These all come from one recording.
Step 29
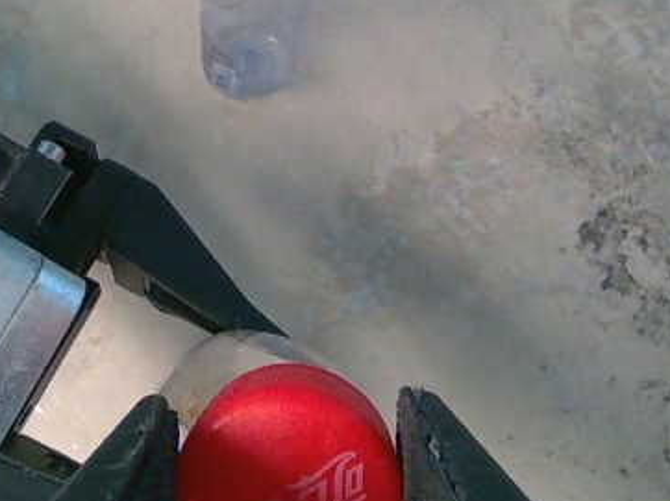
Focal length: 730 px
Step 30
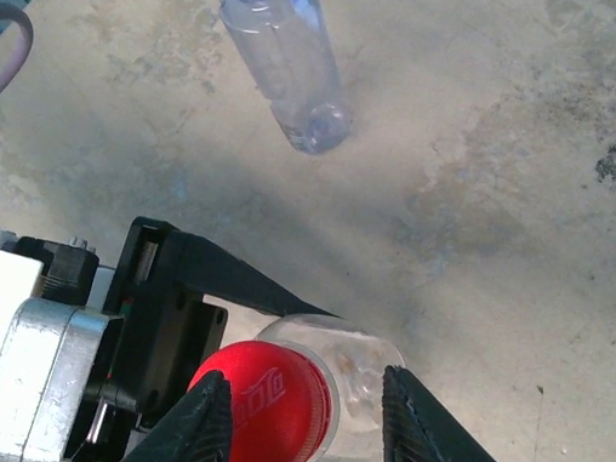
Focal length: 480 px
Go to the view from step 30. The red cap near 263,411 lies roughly 1.1 cm from the fingertips.
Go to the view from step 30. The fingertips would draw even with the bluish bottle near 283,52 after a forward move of 21.8 cm.
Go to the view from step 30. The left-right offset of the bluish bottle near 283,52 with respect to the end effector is 1.5 cm left.
